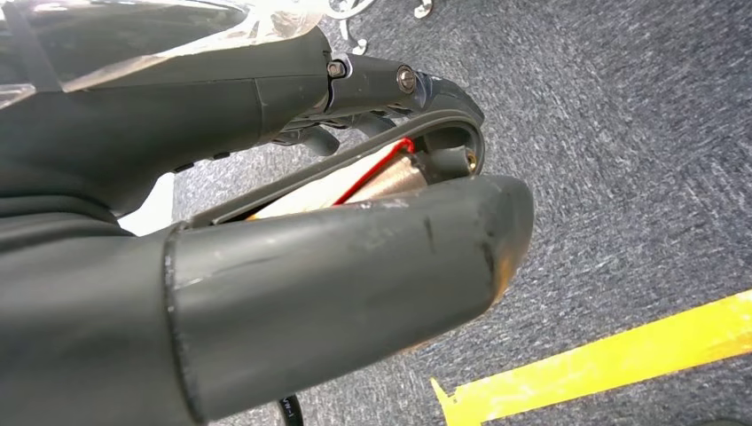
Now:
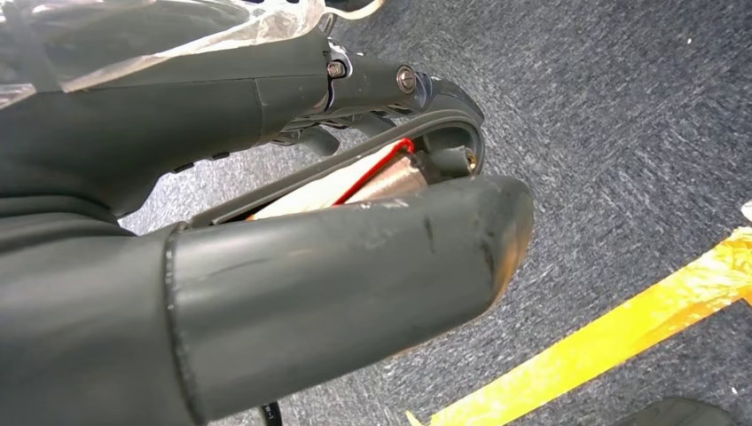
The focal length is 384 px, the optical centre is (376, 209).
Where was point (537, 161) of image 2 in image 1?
[613, 141]
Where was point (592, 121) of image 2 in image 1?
[690, 100]
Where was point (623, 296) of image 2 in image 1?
[690, 303]
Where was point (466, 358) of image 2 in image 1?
[501, 337]
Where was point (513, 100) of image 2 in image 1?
[596, 67]
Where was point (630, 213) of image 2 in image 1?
[716, 212]
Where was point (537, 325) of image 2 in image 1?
[584, 317]
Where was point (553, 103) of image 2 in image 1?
[645, 75]
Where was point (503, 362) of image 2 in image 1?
[539, 348]
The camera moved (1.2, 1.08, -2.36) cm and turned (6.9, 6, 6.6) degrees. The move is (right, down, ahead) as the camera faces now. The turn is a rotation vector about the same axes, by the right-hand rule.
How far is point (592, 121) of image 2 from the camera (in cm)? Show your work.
Match in image 1: (690, 100)
Lens distortion: small
With the camera's turn undone = (690, 100) rotated by (-6.9, -6, -6.6) degrees = (610, 125)
Parallax in x = 610 - 592 = 18 px
Pixels from centre = 610 - 376 = 234 px
Depth = (focal length × move right - pixels from centre × move ahead) / parallax = (384 × 1.2 - 234 × (-2.36)) / 18 = (460.8 - (-552.24)) / 18 = 1013.04 / 18 = 56.3 cm
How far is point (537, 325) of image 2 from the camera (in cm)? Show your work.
Match in image 1: (584, 317)
Lens distortion: small
With the camera's turn undone = (584, 317) rotated by (-6.9, -6, -6.6) degrees = (554, 339)
Parallax in x = 554 - 537 = 17 px
Pixels from centre = 554 - 376 = 178 px
Depth = (focal length × move right - pixels from centre × move ahead) / parallax = (384 × 1.2 - 178 × (-2.36)) / 17 = (460.8 - (-420.08)) / 17 = 880.88 / 17 = 51.8 cm
